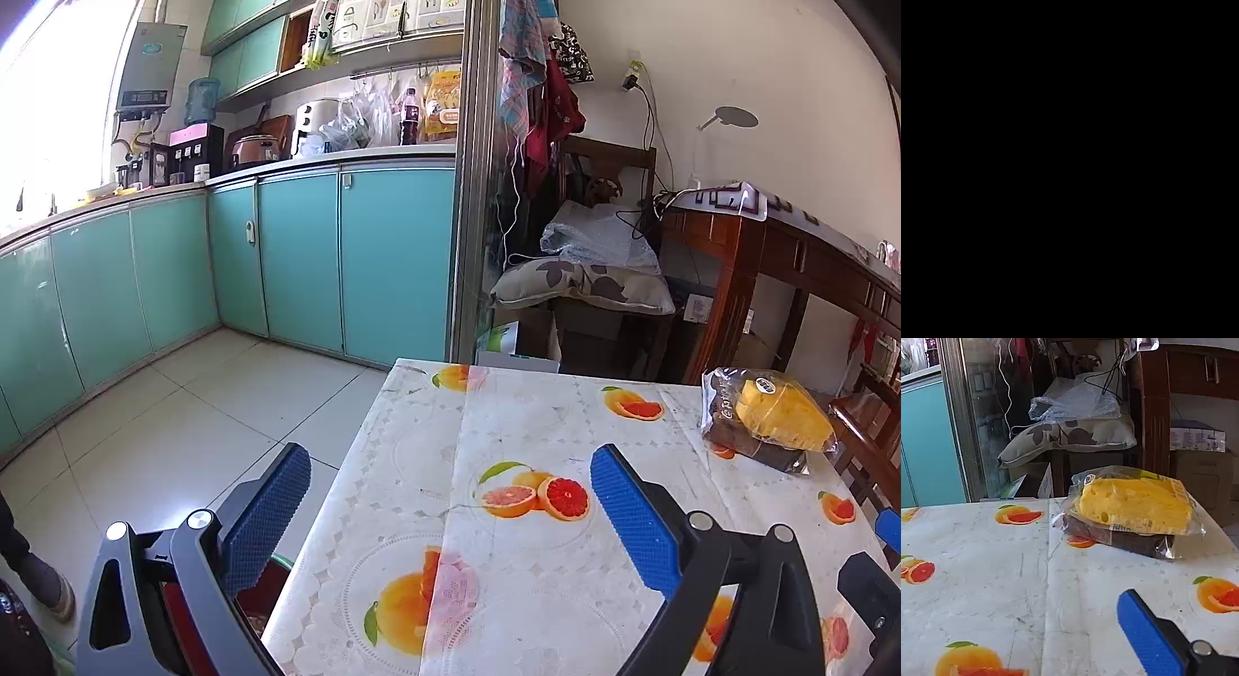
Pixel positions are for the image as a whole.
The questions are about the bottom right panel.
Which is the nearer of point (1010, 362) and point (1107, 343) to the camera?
point (1010, 362)

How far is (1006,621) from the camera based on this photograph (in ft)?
0.691

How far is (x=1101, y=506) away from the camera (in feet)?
0.928

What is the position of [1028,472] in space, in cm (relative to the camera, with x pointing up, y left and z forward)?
(13.3, 15.8, 102.7)

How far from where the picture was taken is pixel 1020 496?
2.771 ft

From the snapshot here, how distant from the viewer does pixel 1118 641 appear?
0.190 metres

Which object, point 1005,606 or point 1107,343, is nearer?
point 1005,606

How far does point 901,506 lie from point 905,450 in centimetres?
33.1

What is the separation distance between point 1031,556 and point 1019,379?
3.300 ft

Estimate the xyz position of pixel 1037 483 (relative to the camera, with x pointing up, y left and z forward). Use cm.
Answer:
(8.3, 11.4, 94.8)

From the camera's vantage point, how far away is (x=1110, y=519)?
28.4cm

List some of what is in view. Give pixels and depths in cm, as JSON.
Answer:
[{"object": "bagged sponge pack", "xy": [1134, 515], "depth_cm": 26.9}]

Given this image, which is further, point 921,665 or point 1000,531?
point 1000,531

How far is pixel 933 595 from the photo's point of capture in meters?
0.234

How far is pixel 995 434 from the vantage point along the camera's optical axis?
931mm

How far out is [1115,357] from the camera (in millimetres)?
1192

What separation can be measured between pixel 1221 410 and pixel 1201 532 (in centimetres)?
131.9

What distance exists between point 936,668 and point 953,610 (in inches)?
2.59
